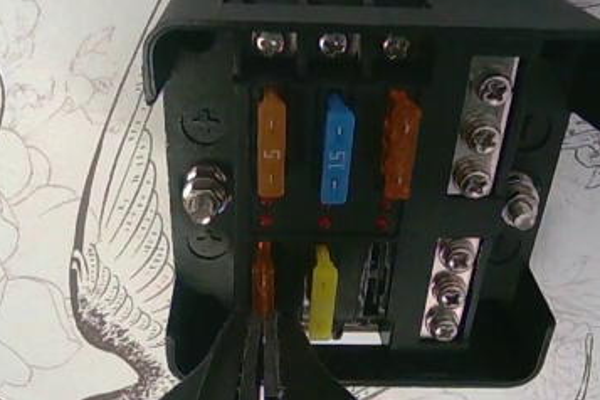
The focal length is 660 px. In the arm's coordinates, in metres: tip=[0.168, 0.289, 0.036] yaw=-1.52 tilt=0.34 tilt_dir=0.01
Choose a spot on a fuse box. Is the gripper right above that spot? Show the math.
Fuse box: at (367, 136)
Going straight down, the gripper lands at: (246, 250)
Error right in the image ~ 0.025 m
Error up in the image ~ 0.043 m
Image right, in the arm's axes = (cos(yaw), sin(yaw)) = (cos(-1.52), sin(-1.52)) = (0.051, -0.999)
Image up, in the arm's axes = (-sin(yaw), cos(yaw)) = (0.999, 0.051)
Move = error right * image right + error up * image up = 0.025 * (0.051, -0.999) + 0.043 * (0.999, 0.051) = (0.044, -0.023) m
Target = tip + move = (0.168, 0.289) + (0.044, -0.023) = (0.212, 0.266) m
Distance to move = sqrt(0.044**2 + (-0.023)**2) = 0.050 m
Lined up (within 0.02 m)? 0.050 >= 0.02, so no
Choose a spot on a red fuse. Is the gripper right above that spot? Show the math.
Red fuse: at (404, 116)
Going straight down, the gripper lands at: (246, 250)
Error right in the image ~ 0.031 m
Error up in the image ~ 0.050 m
Image right, in the arm's axes = (cos(yaw), sin(yaw)) = (cos(-1.52), sin(-1.52)) = (0.051, -0.999)
Image up, in the arm's axes = (-sin(yaw), cos(yaw)) = (0.999, 0.051)
Move = error right * image right + error up * image up = 0.031 * (0.051, -0.999) + 0.050 * (0.999, 0.051) = (0.052, -0.028) m
Target = tip + move = (0.168, 0.289) + (0.052, -0.028) = (0.220, 0.261) m
Distance to move = sqrt(0.052**2 + (-0.028)**2) = 0.059 m
Lined up (within 0.02 m)? 0.059 >= 0.02, so no
